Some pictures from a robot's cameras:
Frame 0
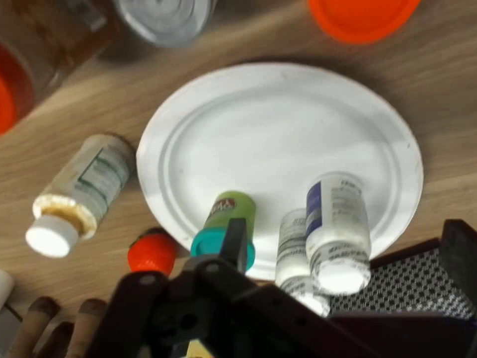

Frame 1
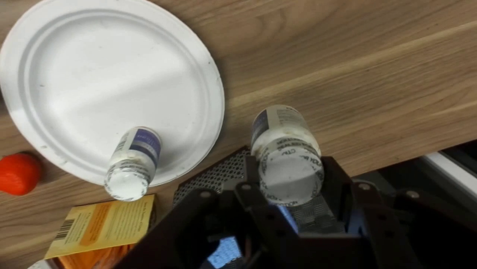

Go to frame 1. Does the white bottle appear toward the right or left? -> Left
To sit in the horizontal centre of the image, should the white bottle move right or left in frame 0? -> Right
